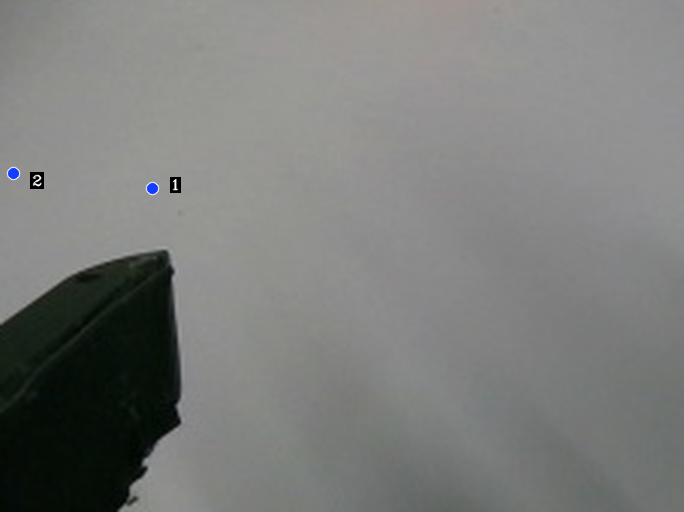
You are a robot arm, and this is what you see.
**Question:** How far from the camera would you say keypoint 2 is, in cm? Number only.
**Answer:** 21.5

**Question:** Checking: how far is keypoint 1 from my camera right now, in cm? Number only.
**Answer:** 20.1

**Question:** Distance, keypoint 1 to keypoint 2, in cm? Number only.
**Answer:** 4.8

